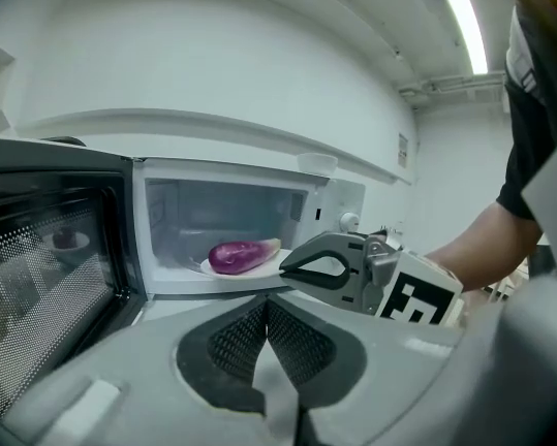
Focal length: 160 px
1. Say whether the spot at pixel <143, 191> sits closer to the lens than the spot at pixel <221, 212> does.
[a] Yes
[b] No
a
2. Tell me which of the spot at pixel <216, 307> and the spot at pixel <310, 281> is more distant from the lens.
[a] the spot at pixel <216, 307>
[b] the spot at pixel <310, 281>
b
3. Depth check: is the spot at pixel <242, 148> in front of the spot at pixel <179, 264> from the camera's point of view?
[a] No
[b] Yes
a
